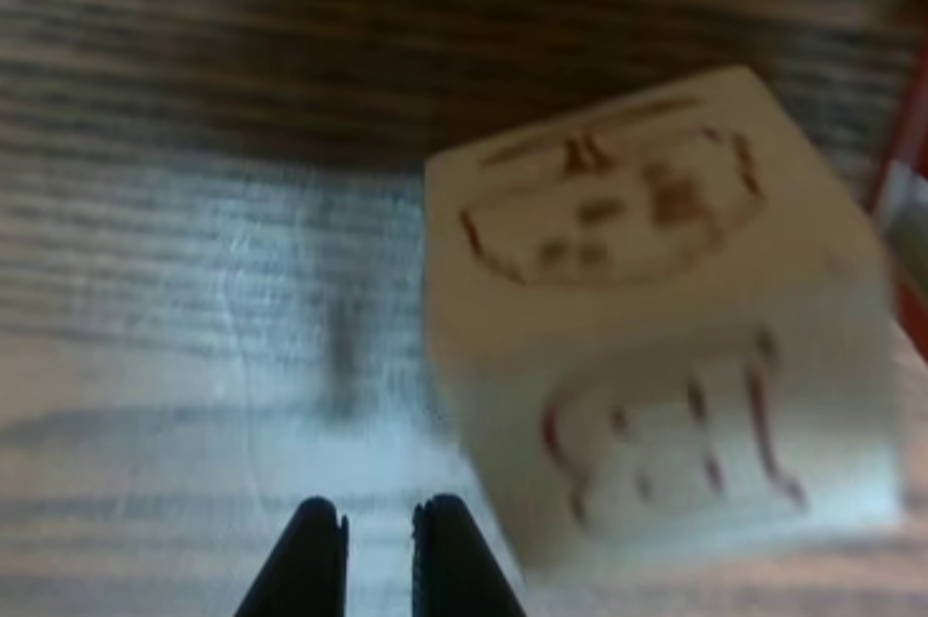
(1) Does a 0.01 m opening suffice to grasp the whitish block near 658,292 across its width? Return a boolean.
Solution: false
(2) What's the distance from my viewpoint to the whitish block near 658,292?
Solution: I'd estimate 0.05 m.
